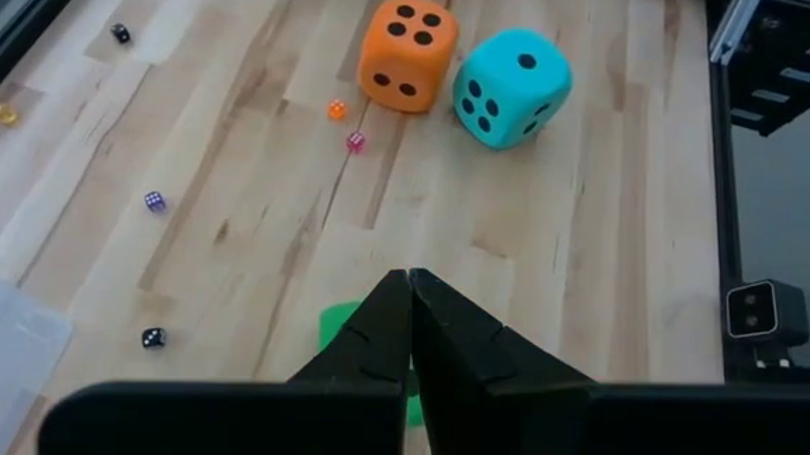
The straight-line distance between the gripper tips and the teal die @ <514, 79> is thirty-four centimetres.
